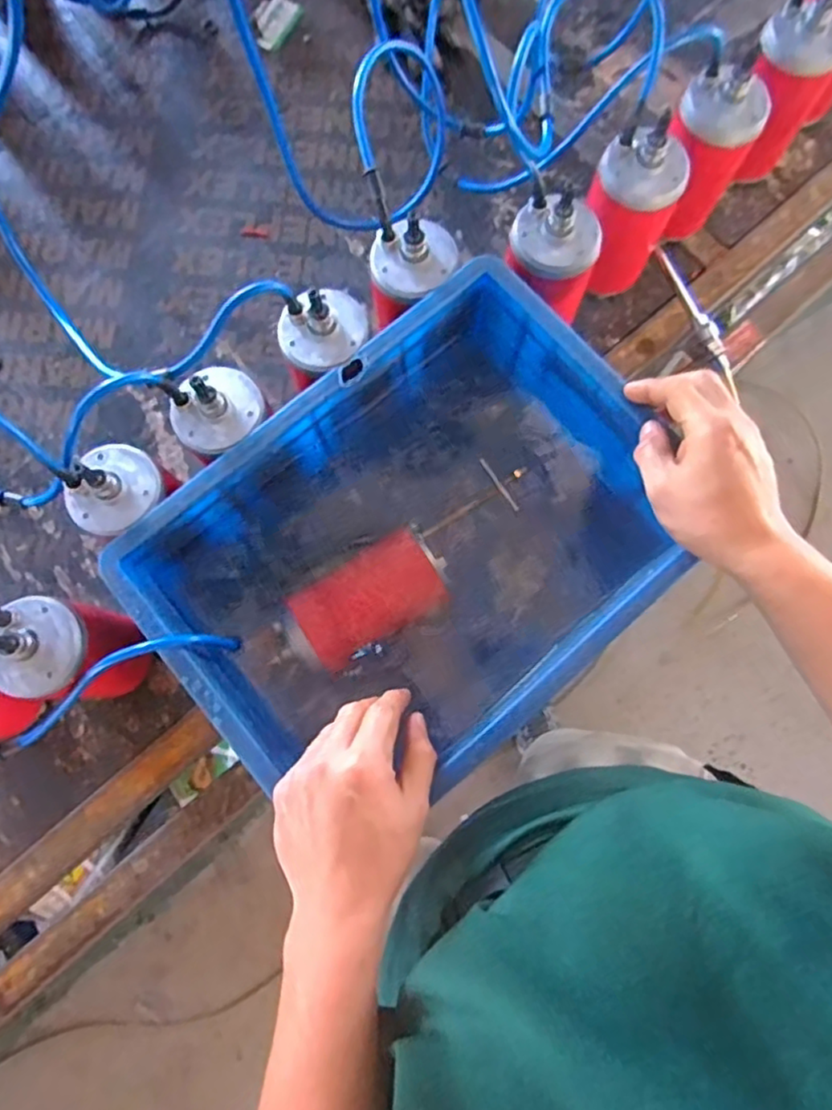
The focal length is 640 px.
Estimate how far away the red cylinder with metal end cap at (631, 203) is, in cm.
60.2
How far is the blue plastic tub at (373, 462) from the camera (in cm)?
53.0
